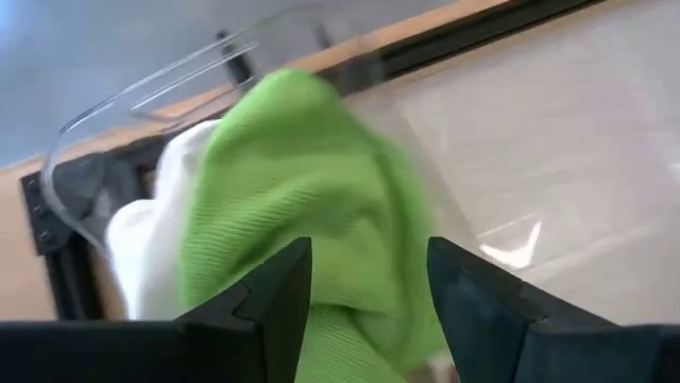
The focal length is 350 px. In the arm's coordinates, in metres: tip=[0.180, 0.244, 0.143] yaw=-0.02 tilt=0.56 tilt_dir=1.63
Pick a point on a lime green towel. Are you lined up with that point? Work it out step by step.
Lime green towel: pixel (305, 145)
Spot straight below the gripper: (367, 263)
Error right in the picture ≈ -0.029 m
Error up in the picture ≈ 0.051 m
Picture right, in the arm's axes = (cos(yaw), sin(yaw)) = (cos(-0.02), sin(-0.02)) = (1.000, -0.020)
Picture up, in the arm's axes = (-sin(yaw), cos(yaw)) = (0.020, 1.000)
Move = error right × picture right + error up × picture up = -0.029 × (1.000, -0.020) + 0.051 × (0.020, 1.000) = (-0.028, 0.052) m
New position = tip + move = (0.180, 0.244) + (-0.028, 0.052) = (0.152, 0.296) m
Length of the move = √((-0.028)² + 0.052²) = 0.059 m
Lined up (within 0.02 m)? 0.059 ≥ 0.02, so no
